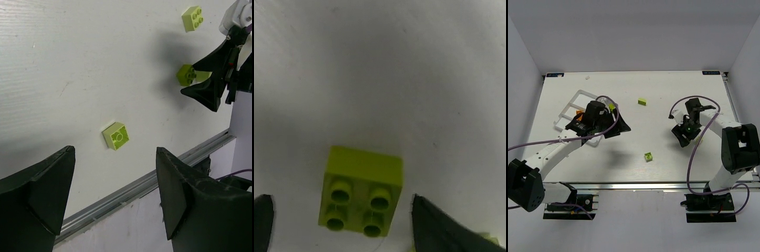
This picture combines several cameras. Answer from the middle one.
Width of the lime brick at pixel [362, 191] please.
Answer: 0.031 m
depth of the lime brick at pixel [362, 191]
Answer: 0.137 m
